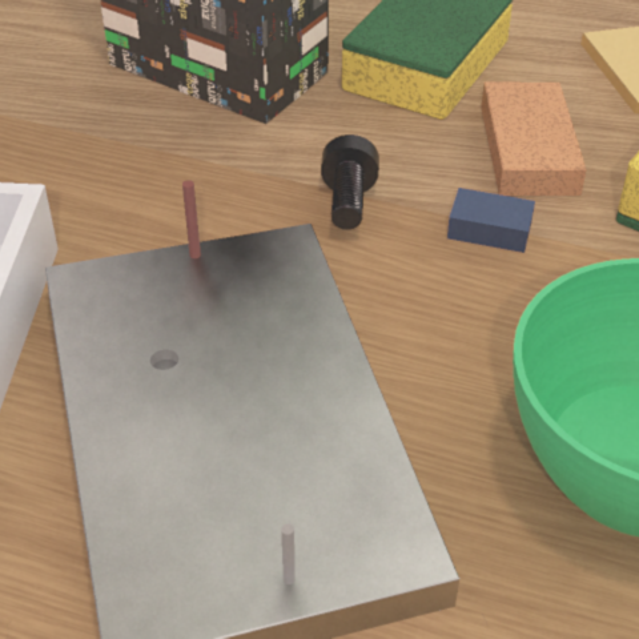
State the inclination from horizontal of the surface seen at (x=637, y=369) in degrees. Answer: 59
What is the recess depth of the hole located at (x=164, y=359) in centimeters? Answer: 0.6
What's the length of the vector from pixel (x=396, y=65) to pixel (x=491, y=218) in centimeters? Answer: 13.0
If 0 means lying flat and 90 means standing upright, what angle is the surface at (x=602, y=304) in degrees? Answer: 75
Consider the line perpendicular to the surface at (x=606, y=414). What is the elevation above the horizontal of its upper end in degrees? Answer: 90
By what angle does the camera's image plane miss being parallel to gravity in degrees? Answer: 44
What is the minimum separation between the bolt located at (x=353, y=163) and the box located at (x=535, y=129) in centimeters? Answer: 6.4
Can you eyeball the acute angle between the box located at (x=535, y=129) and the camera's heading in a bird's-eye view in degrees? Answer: 1
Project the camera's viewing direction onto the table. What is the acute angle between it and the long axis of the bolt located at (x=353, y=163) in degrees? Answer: 3
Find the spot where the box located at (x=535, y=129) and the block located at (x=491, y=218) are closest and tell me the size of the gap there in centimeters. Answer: 1.8
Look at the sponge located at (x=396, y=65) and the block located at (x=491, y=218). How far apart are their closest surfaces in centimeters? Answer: 8.2
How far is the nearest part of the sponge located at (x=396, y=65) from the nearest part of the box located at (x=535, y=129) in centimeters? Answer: 1.3
